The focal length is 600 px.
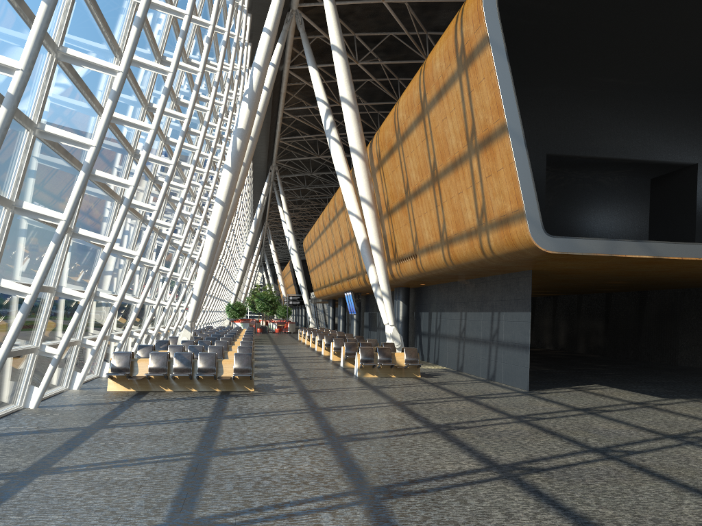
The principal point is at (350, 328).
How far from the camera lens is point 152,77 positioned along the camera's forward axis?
1373 centimetres

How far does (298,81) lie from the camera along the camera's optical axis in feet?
128

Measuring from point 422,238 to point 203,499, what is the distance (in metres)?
12.9

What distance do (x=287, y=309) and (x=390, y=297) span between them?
125 ft

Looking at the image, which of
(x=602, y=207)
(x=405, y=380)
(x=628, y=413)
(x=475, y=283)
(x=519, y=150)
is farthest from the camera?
(x=602, y=207)

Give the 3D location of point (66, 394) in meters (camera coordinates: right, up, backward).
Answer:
(-6.07, -1.40, -12.91)

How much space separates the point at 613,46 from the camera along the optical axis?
47.6ft

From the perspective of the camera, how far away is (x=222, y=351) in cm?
1695

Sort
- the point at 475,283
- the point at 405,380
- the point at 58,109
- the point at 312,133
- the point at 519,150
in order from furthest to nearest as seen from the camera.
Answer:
the point at 312,133 → the point at 475,283 → the point at 405,380 → the point at 519,150 → the point at 58,109

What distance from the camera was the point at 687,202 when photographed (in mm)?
18576

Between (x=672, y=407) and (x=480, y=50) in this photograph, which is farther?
(x=672, y=407)

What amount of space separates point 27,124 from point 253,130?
54.5ft

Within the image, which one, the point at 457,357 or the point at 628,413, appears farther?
the point at 457,357

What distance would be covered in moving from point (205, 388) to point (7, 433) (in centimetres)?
536

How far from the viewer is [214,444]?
328 inches

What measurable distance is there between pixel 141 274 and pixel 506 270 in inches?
430

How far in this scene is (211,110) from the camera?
16560 mm

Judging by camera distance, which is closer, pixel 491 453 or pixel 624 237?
pixel 491 453

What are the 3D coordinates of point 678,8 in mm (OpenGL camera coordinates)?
(6877, 6729, -12697)

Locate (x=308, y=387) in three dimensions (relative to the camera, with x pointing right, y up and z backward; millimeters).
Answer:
(-1036, -1462, -14853)

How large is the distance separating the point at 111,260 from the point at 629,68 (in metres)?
14.2

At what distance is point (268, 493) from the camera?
20.1ft

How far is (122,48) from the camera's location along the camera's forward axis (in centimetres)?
1109
